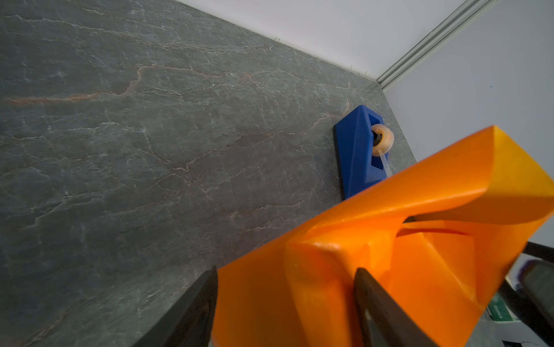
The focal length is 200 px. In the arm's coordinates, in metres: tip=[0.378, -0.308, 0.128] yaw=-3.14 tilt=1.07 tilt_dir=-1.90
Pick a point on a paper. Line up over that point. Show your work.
Paper: pixel (434, 180)
Going straight down, the gripper lands at: (278, 284)
Offset right in the image ≈ 0.045 m
Offset up in the image ≈ 0.037 m
Image right, in the arm's axes = (cos(yaw), sin(yaw)) = (cos(-3.14), sin(-3.14)) = (-1.000, -0.002)
Image up, in the arm's axes = (-sin(yaw), cos(yaw)) = (0.002, -1.000)
Move = offset right · image right + offset up · image up = 0.045 · (-1.000, -0.002) + 0.037 · (0.002, -1.000) = (-0.045, -0.037) m
Target = tip + move = (0.378, -0.308) + (-0.045, -0.037) = (0.333, -0.345) m
Length of the move = √((-0.045)² + (-0.037)²) = 0.058 m
Lined up before the move (within 0.02 m)? 0.058 ≥ 0.02, so no
